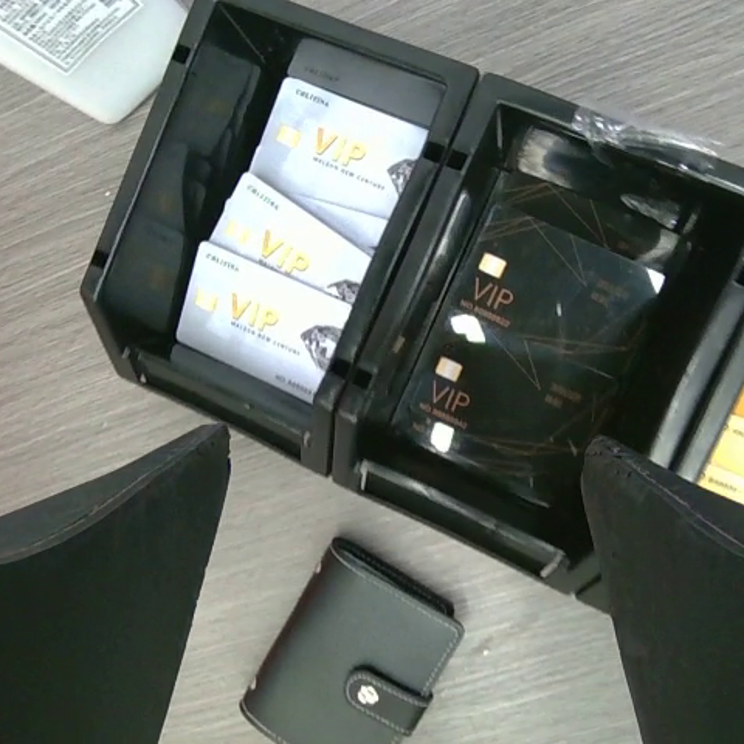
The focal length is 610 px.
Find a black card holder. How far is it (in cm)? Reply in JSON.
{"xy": [365, 647], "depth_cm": 29.0}
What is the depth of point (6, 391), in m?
0.34
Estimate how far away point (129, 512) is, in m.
0.10
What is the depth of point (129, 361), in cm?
27.9
